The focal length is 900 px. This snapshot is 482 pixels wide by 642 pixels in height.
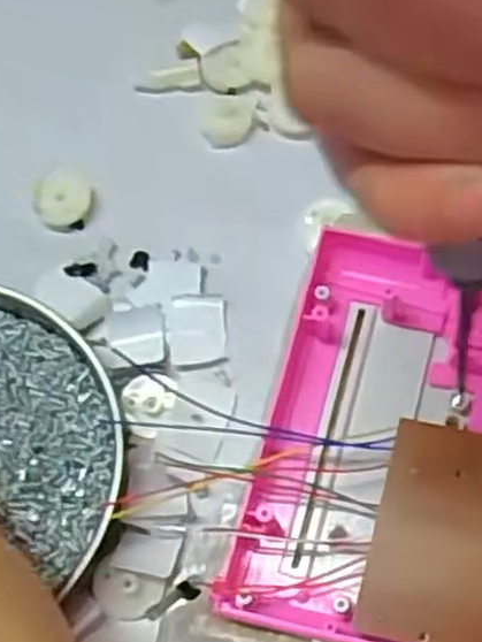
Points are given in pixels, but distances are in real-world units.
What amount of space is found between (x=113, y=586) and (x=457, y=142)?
21.1 cm

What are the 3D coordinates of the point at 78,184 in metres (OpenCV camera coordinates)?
(-0.064, -0.053, 0.381)

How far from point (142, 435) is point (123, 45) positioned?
185 mm

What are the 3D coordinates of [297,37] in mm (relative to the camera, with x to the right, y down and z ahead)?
(9, -43, 146)

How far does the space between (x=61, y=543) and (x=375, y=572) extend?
112 mm

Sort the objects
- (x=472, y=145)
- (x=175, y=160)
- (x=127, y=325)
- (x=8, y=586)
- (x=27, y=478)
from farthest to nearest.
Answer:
(x=175, y=160) → (x=127, y=325) → (x=27, y=478) → (x=8, y=586) → (x=472, y=145)

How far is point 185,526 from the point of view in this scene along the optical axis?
29.8cm

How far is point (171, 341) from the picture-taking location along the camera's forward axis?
34.1cm

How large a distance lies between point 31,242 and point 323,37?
9.70 inches

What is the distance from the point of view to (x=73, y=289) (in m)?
0.358

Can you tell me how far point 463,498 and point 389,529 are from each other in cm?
2.5

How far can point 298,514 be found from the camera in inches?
11.01

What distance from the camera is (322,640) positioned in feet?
0.818

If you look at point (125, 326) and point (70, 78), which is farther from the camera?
point (70, 78)

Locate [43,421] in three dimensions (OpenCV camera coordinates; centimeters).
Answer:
(-6.7, 3.5, 31.5)

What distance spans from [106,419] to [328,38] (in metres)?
0.195

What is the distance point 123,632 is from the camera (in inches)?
11.60

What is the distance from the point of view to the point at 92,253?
14.40 inches

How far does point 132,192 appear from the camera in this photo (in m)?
0.377

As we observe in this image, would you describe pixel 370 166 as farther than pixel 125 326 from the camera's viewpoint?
No

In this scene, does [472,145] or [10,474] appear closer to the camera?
[472,145]

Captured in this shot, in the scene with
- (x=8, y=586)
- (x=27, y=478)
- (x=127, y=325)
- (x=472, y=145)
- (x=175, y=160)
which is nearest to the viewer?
(x=472, y=145)

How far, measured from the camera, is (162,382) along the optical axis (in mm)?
333
